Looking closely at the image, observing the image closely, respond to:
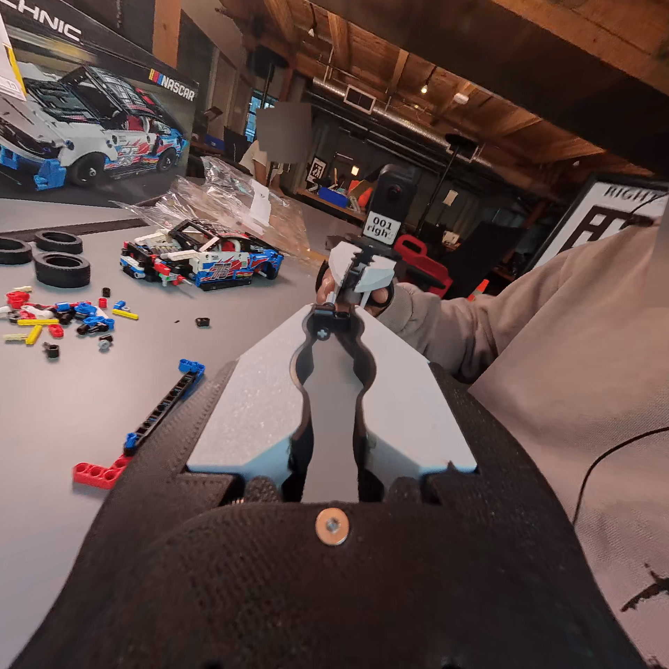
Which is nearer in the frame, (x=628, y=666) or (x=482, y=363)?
(x=628, y=666)

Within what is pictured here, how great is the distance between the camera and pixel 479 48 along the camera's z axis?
122.22 inches

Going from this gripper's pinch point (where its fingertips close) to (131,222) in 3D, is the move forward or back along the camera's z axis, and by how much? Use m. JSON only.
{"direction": "forward", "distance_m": 0.369}

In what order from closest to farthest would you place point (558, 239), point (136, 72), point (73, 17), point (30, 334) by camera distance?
point (30, 334)
point (73, 17)
point (136, 72)
point (558, 239)

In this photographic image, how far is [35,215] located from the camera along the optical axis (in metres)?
0.403

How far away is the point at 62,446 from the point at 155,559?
0.189m

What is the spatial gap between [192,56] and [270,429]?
6408mm

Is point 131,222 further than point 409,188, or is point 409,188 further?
point 131,222

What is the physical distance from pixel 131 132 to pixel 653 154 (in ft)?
17.644

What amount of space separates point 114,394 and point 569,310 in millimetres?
420

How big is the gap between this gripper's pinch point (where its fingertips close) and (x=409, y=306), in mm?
252

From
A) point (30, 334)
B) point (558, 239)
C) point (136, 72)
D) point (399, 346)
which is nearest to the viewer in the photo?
point (399, 346)

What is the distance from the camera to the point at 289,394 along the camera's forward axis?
8.2cm

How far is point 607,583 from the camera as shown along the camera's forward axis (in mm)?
163

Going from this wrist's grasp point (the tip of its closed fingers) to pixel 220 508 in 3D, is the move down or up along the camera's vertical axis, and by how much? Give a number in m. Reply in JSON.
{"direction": "down", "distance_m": 0.049}

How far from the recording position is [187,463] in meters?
0.064

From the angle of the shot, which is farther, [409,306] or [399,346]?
[409,306]

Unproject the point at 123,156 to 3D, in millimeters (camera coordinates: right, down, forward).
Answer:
(-385, -324, 512)

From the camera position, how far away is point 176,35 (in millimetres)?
3067

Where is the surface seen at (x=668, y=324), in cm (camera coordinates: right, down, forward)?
(24.7, -0.7, 20.8)

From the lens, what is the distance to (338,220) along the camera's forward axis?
1666 millimetres

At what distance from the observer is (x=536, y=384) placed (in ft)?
0.881

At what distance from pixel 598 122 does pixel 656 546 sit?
5.034 meters

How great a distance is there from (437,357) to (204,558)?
0.400 meters

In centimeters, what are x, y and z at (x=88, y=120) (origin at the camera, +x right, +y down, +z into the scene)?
(-38.9, -33.8, 44.4)

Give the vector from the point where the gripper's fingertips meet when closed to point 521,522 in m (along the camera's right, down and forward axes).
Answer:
(0.036, 0.051, -0.098)

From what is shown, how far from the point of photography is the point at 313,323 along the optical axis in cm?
12.7
